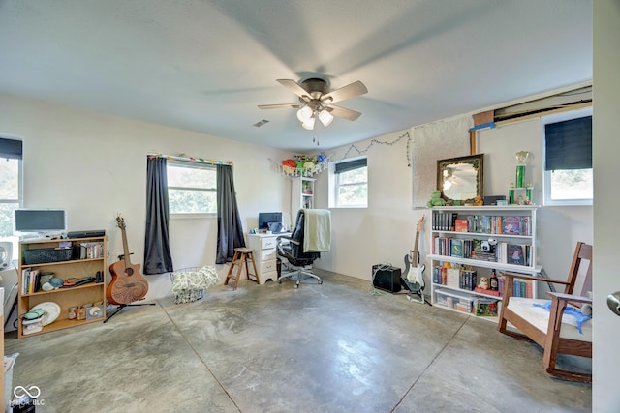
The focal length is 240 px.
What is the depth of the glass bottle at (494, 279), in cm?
273.4
